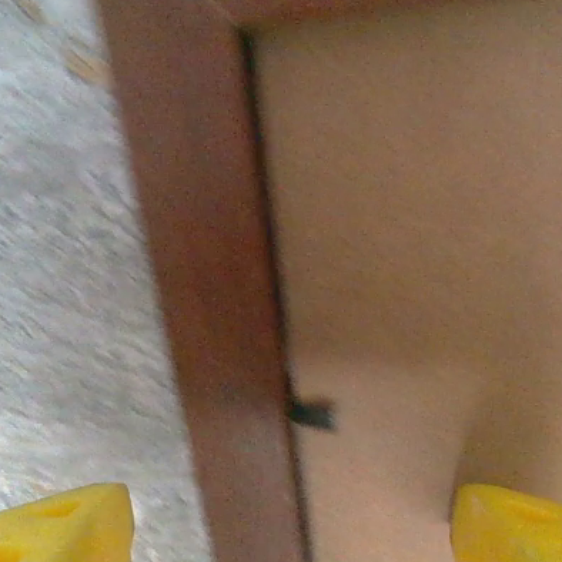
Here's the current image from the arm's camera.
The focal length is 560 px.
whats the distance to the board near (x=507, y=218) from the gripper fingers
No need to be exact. 0.06 m
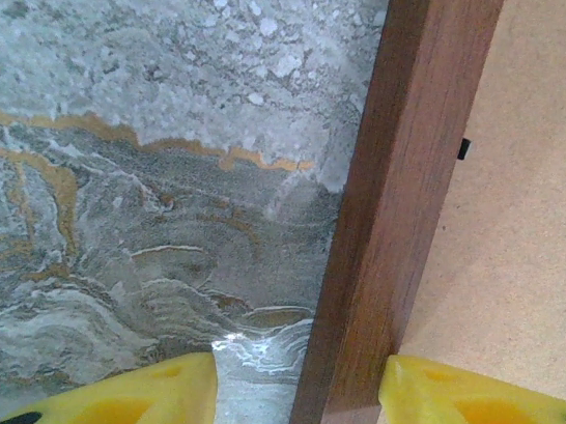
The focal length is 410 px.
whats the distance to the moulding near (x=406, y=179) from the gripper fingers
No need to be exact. 0.05 m
